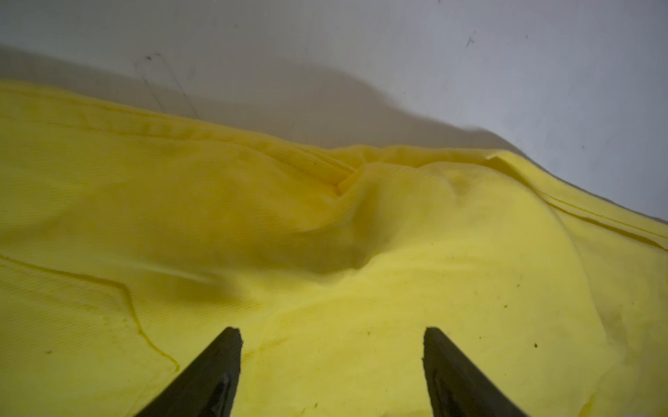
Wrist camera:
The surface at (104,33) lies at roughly 96 mm from the camera.
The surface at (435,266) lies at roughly 150 mm from the camera.
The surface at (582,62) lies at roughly 155 mm from the camera.
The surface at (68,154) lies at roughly 97 mm from the camera.
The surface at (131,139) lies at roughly 102 mm from the camera.
